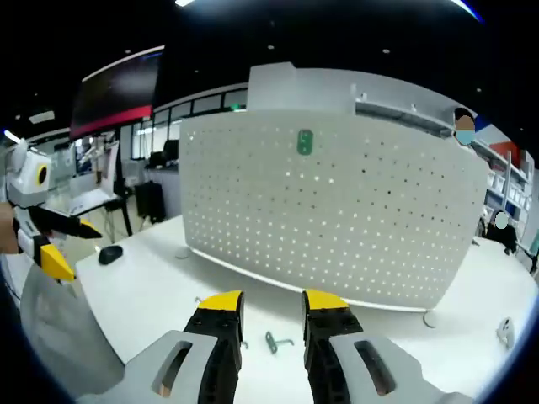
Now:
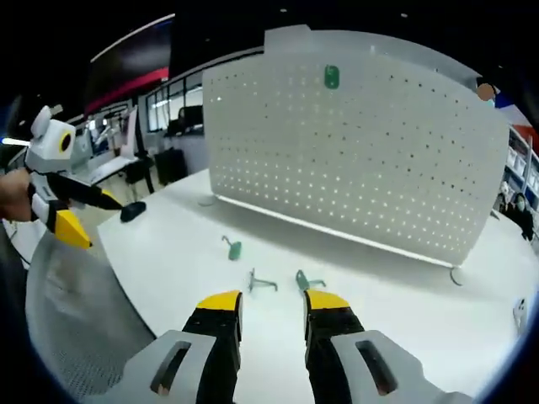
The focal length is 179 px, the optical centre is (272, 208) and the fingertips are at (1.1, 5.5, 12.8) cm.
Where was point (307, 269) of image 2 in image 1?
[274, 330]
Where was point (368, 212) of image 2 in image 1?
[340, 263]
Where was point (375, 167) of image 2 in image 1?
[346, 222]
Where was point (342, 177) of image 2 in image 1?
[313, 234]
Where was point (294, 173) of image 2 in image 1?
[265, 234]
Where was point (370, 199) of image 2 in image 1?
[342, 251]
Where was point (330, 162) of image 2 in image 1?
[301, 222]
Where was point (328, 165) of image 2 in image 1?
[298, 225]
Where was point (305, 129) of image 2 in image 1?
[276, 193]
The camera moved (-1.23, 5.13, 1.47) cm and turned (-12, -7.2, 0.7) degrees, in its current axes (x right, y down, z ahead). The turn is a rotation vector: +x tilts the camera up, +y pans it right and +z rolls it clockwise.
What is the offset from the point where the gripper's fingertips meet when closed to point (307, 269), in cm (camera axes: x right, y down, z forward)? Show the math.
Match in image 1: (274, 330)
Lens distortion: too large to triangulate
Estimated depth ≈ 29.2 cm
Right of the camera ≈ 6.0 cm
Down from the camera ≈ 10.6 cm
Offset = (right, down, depth) - fingertips = (6.0, 10.6, 29.2) - (1.1, 5.5, 12.8) = (4.9, 5.1, 16.4) cm
If I closed now, would that point be between the fingertips? no
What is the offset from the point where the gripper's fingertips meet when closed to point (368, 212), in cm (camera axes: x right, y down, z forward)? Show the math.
Match in image 1: (340, 263)
Lens distortion: too large to triangulate
Estimated depth ≈ 31.3 cm
Right of the camera ≈ 18.6 cm
Down from the camera ≈ 0.8 cm
Offset = (right, down, depth) - fingertips = (18.6, 0.8, 31.3) - (1.1, 5.5, 12.8) = (17.5, -4.7, 18.5) cm
If I closed now, would that point be between the fingertips? no
